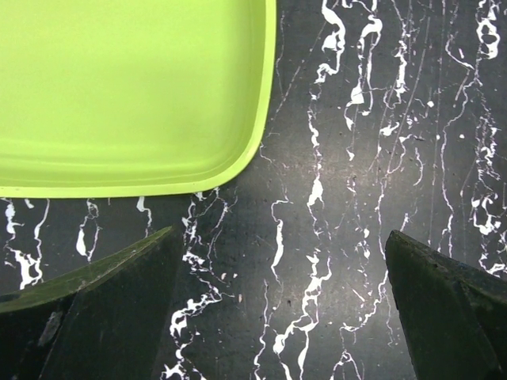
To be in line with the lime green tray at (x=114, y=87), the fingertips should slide seventeen centimetres left.
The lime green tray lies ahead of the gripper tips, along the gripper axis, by twenty-two centimetres.
